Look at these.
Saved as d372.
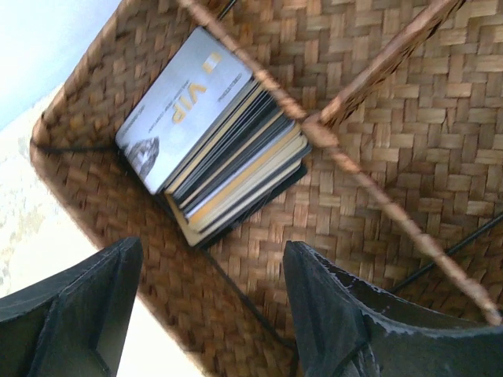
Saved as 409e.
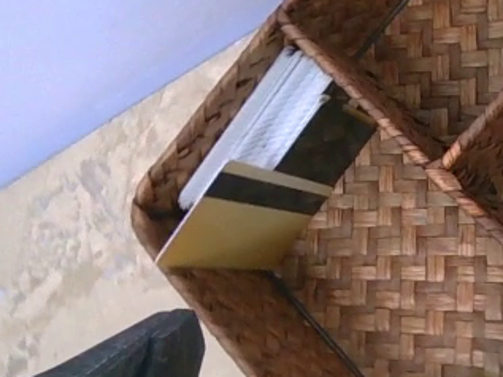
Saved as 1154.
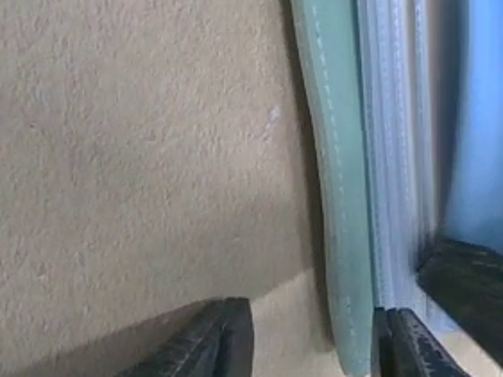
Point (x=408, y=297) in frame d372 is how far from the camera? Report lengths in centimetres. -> About 19.1 cm.
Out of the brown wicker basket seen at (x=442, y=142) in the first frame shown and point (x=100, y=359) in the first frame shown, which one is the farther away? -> The brown wicker basket seen at (x=442, y=142) in the first frame shown.
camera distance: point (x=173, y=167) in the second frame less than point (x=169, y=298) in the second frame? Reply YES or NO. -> YES.
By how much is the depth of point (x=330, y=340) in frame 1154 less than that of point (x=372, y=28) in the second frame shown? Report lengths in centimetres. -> 15.4 cm.
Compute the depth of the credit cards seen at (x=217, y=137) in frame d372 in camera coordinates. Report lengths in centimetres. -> About 19.6 cm.
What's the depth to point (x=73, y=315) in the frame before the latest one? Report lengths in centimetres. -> About 42.9 cm.
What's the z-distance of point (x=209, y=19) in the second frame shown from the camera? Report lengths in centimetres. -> About 37.7 cm.
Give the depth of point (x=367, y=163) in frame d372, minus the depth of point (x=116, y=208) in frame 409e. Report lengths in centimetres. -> -22.3 cm.
